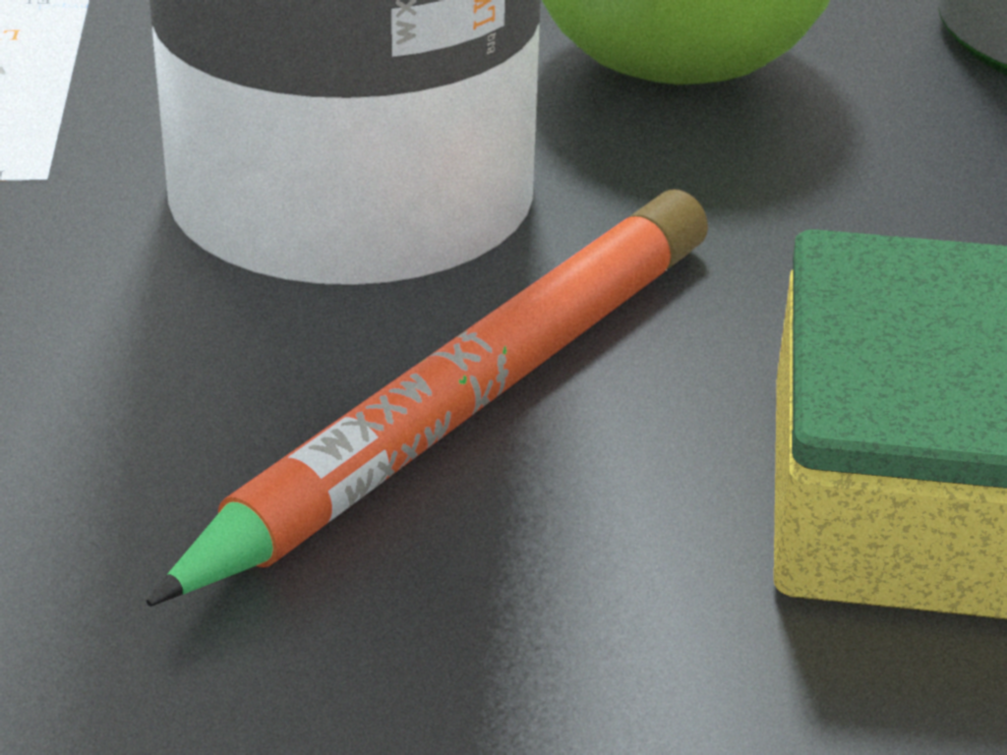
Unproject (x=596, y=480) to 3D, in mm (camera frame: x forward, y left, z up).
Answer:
(316, -16, -17)

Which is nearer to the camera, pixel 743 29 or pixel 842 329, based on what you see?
pixel 842 329

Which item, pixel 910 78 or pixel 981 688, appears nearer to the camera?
pixel 981 688

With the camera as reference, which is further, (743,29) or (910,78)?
(910,78)

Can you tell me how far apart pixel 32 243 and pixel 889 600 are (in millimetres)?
184

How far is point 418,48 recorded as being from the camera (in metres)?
0.337

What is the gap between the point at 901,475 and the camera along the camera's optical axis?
0.275 metres

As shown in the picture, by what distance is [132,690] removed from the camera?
0.274 meters

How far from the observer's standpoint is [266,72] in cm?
33.9

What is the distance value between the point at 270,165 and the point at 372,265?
2.8 cm

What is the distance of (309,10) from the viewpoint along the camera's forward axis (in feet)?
1.082

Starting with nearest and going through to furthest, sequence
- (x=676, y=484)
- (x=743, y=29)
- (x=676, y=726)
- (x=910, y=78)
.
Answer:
(x=676, y=726) < (x=676, y=484) < (x=743, y=29) < (x=910, y=78)

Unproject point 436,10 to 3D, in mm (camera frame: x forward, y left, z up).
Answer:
(335, 12, 65)

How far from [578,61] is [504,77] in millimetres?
92

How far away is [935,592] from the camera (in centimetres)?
28.7

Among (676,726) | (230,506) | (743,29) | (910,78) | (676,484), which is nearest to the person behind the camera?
(676,726)

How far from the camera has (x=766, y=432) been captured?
32.8cm

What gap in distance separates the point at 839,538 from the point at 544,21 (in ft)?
0.701

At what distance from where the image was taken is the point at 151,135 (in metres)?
0.409

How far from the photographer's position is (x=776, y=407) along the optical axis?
13.00 inches

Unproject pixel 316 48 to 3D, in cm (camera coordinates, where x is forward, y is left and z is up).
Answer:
(33.4, 3.3, 5.8)

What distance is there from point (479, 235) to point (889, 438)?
11.9 cm

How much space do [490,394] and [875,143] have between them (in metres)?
0.134
